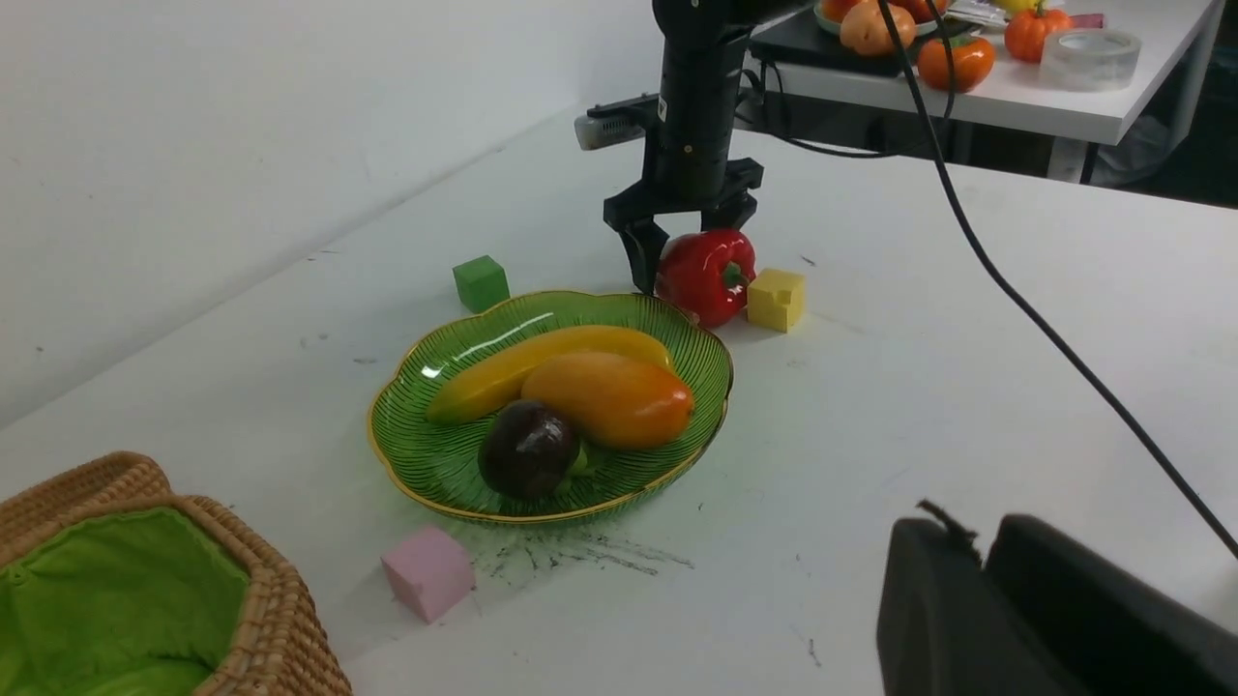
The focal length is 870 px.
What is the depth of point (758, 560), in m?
0.48
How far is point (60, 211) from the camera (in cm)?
66.4
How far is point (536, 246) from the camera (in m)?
0.80
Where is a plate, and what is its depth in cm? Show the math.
Pixel: (427, 452)
Edge pixels: (370, 407), (726, 407)
Span in the image = 726 − 370 = 356 px
Actual span ≈ 23.3 cm
Distance = focal length × actual span / span in the image = 870 × 23.3 / 356 = 56.9 cm
